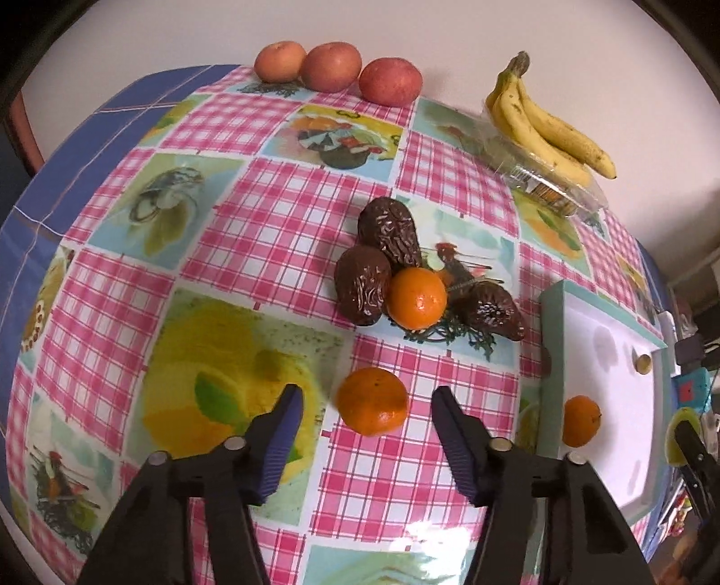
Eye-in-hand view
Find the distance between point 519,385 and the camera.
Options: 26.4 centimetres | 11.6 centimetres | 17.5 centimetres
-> 17.5 centimetres
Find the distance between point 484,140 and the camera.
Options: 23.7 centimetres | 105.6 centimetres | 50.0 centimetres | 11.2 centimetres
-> 23.7 centimetres
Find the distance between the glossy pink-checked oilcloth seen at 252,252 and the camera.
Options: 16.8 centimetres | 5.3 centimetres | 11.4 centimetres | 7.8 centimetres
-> 16.8 centimetres
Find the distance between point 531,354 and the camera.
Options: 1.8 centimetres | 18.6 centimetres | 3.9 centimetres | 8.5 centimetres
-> 18.6 centimetres
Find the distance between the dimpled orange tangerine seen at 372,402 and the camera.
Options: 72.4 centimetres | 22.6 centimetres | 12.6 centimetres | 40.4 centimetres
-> 12.6 centimetres
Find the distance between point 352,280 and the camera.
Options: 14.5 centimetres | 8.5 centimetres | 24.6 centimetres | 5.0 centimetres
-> 14.5 centimetres
